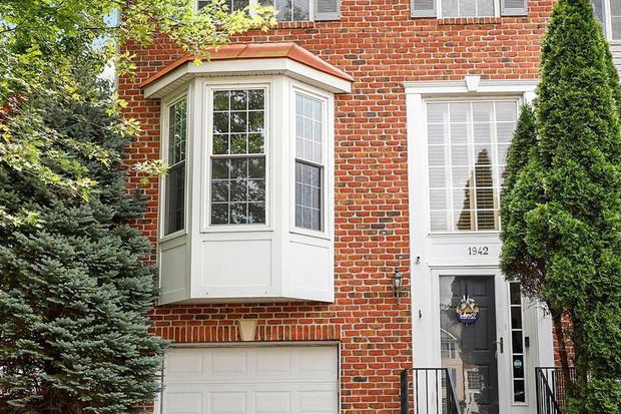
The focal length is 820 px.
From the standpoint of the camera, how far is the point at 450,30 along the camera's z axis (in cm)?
1147

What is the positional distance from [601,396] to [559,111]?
3.05m

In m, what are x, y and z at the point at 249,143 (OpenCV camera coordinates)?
(-0.78, -0.83, 10.75)

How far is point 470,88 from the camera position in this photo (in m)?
11.2

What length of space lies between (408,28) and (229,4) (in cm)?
259

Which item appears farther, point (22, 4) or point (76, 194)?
point (76, 194)

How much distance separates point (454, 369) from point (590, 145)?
362 cm

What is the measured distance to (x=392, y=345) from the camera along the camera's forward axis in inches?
421

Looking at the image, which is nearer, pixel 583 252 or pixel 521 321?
pixel 583 252

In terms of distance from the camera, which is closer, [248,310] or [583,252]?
[583,252]

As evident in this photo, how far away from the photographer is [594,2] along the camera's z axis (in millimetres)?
12747

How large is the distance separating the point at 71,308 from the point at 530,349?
5743mm

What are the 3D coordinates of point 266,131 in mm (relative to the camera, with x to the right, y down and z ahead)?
(-560, -985, 10692)

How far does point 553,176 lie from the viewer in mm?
8735

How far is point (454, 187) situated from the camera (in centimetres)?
1124

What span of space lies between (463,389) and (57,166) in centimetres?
588

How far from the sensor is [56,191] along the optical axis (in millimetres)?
10111

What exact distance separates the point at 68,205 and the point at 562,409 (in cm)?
630

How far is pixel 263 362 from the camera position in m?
10.9

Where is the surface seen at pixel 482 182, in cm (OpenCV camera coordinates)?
(237, -34, 1122)

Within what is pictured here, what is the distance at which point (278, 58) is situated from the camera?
10.6 m
